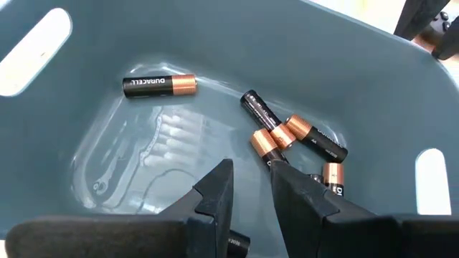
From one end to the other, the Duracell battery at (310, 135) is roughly 0.05 m.
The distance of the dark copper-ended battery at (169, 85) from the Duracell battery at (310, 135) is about 0.11 m.
